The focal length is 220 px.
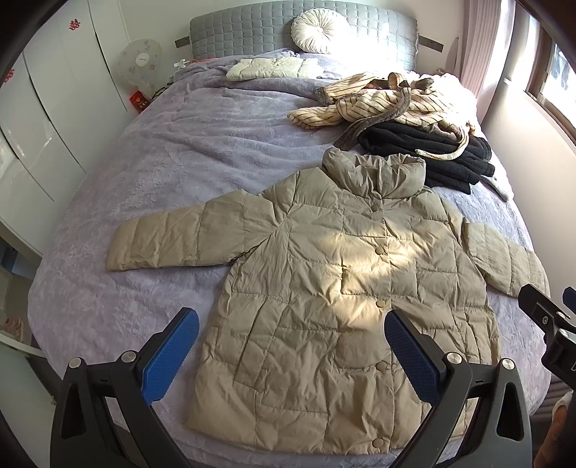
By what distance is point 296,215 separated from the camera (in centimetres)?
42.9

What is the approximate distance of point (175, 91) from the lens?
0.962 metres

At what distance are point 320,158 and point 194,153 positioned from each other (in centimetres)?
39.7

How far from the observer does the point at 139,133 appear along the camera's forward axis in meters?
0.772

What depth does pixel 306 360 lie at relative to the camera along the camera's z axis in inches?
11.28

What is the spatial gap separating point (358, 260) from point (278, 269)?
0.452ft

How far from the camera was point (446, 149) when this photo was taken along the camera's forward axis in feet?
1.509

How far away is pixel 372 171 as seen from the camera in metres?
0.441

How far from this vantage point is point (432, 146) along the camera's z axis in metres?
0.470

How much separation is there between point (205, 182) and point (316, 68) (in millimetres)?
848

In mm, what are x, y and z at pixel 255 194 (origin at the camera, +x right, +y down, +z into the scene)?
(-84, -120, 500)

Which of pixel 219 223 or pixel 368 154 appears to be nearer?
pixel 219 223

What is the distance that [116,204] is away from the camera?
54.6 centimetres

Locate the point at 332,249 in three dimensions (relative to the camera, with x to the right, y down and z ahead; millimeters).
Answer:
(70, 5, 387)

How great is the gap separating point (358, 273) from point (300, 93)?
2.642 feet

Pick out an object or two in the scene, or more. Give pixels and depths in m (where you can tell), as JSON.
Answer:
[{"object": "grey headboard", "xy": [234, 32]}, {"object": "lilac bed cover", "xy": [162, 172], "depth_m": 0.592}, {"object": "cream striped garment", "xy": [389, 100], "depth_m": 0.468}, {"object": "pale folded jacket", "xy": [270, 66], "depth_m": 0.824}, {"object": "beige quilted puffer jacket", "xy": [324, 273], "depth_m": 0.362}, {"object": "round cushion", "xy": [317, 30]}]

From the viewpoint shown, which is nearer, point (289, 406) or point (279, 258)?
point (289, 406)

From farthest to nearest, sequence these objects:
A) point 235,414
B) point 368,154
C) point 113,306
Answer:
point 368,154 > point 113,306 > point 235,414
